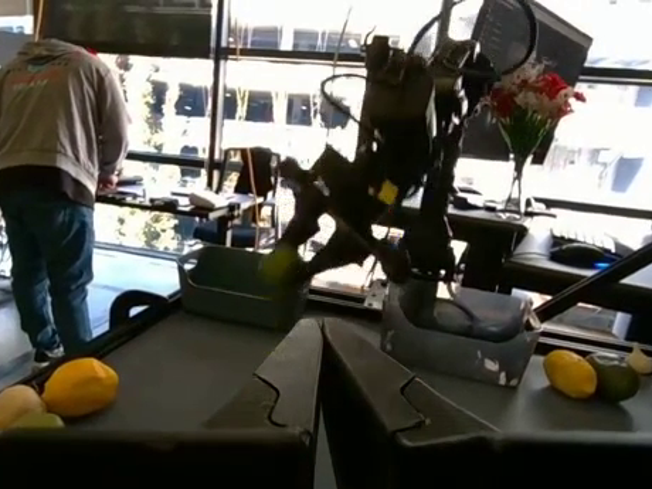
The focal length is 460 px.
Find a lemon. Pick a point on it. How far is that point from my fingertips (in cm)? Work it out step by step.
Where the fingertips would meet: pixel (321, 340), depth ≈ 11.0 cm
Lemon: pixel (569, 370), depth ≈ 55.4 cm
Ahead = object depth - fingertip depth = 55.4 - 11.0 = 44.4 cm
Right of the fingertips ≈ 34.3 cm
Down from the fingertips ≈ 11.6 cm
Distance = √(ahead² + right² + down²) = √(44.4² + 34.3² + 11.6²) = 57.3 cm
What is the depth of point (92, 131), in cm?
173.8
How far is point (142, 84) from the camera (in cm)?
355.5
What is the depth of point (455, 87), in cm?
46.3
